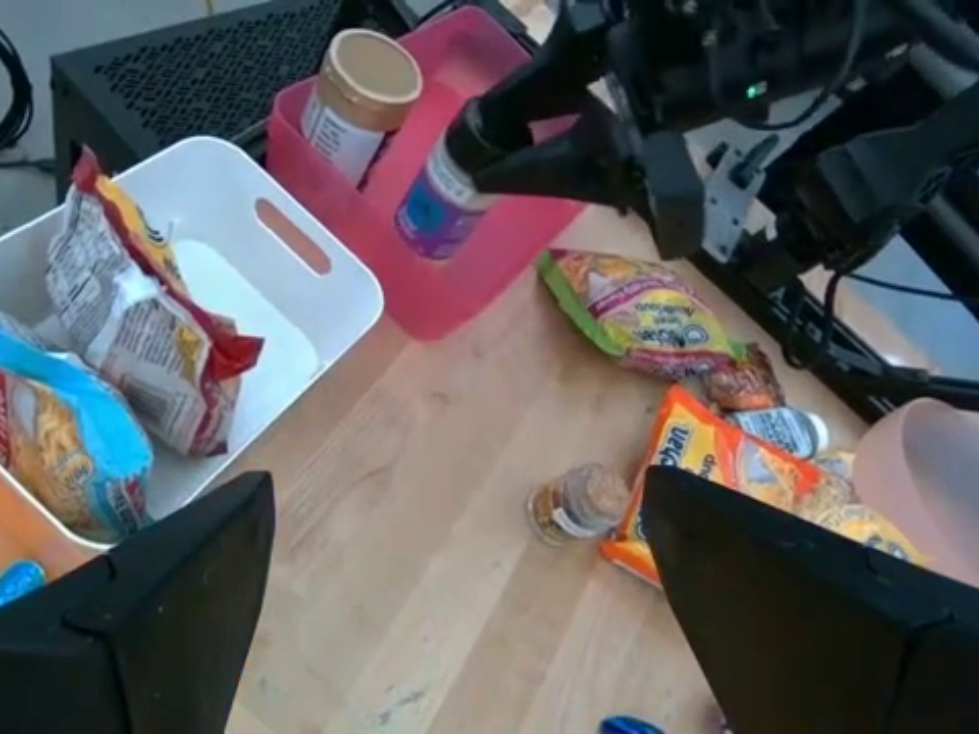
If the ramen packet at [31, 404] were moved to exactly where the spice jar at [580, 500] is, would it look bigger in the photo? Answer: no
If the robot was trying to centre the ramen packet at [31, 404], did its aim overshoot to the left? Answer: no
Assuming the lens faces south, is the ramen packet at [31, 404] east or west of the spice jar? Answer: east
Would you agree or disagree that, from the camera's view, the spice jar is not on the gripper's right? Answer: disagree
